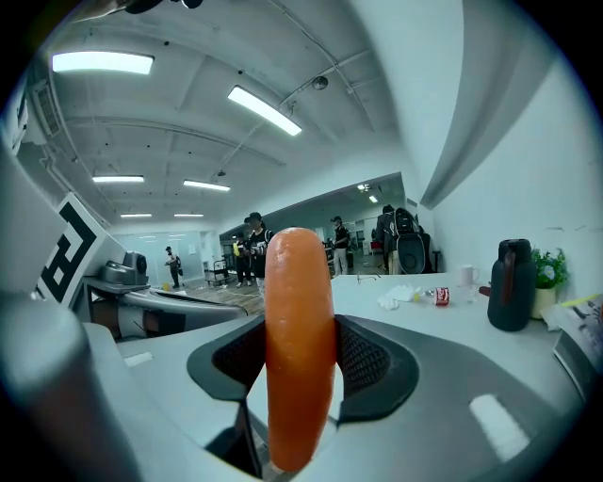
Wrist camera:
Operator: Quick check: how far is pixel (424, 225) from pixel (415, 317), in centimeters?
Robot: 233.4 centimeters or so.
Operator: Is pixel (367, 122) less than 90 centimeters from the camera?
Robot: no
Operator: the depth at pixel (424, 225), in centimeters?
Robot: The camera is 190.9 centimeters from pixel (424, 225).
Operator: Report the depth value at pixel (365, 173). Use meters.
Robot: That's 2.443 meters.
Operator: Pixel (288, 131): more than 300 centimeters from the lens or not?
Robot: no
